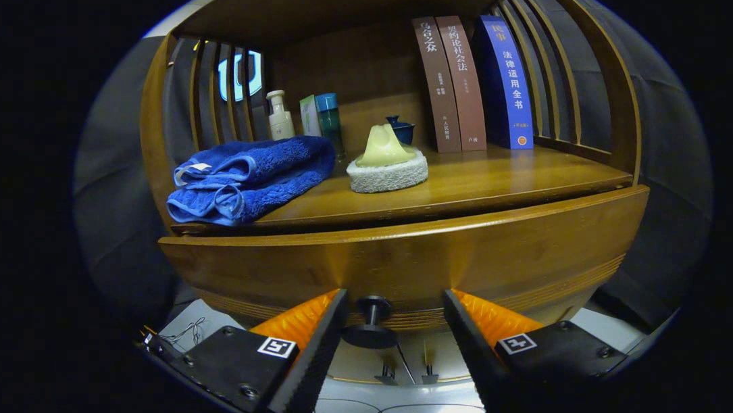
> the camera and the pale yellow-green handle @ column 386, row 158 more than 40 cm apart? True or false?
false
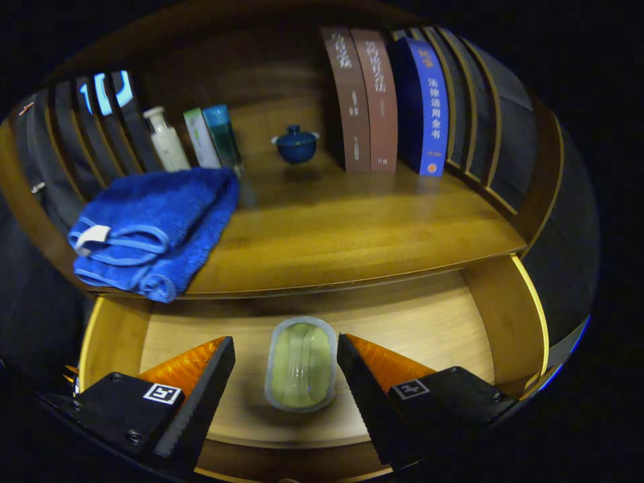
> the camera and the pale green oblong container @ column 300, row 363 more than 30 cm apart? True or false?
false
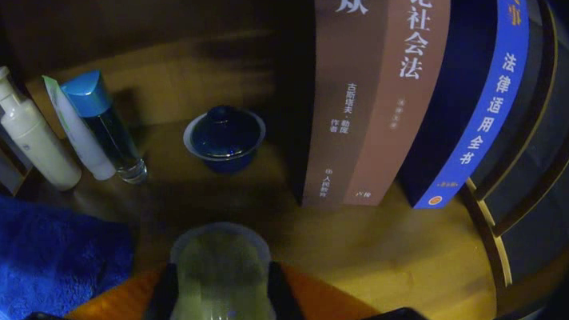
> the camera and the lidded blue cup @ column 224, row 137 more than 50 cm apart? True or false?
false
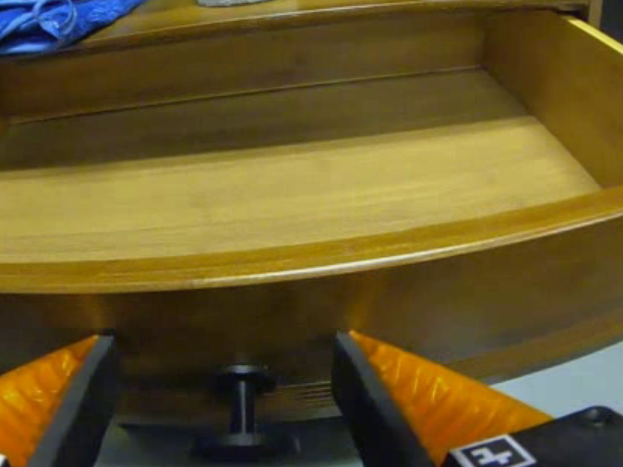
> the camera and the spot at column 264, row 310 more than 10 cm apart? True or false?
true
